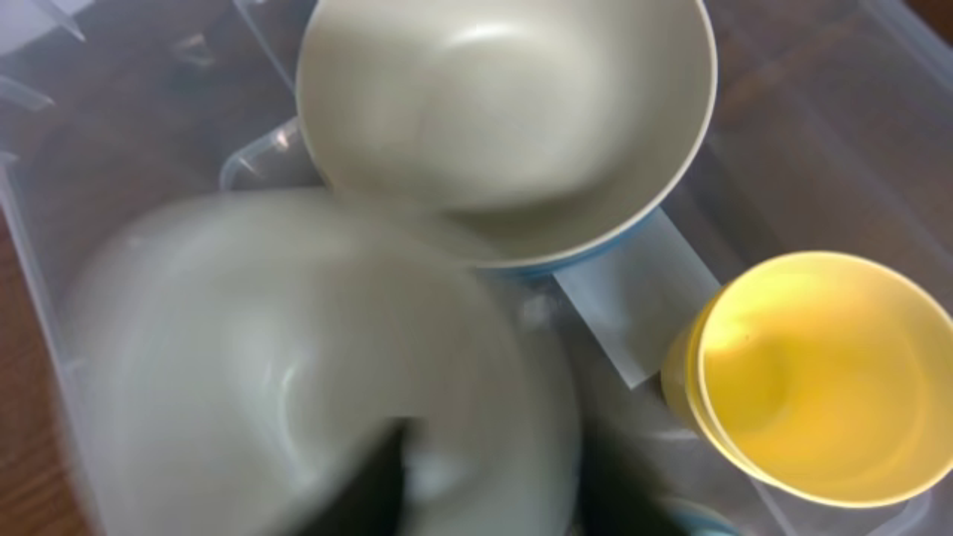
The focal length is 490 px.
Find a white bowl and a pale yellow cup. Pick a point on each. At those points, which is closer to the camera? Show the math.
White bowl: at (504, 113), depth ≈ 26.2 cm
Pale yellow cup: at (809, 367), depth ≈ 20.4 cm
Depths: 20.4 < 26.2
Answer: pale yellow cup
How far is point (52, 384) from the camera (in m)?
0.28
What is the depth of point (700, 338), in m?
0.15
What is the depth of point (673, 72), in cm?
20.5
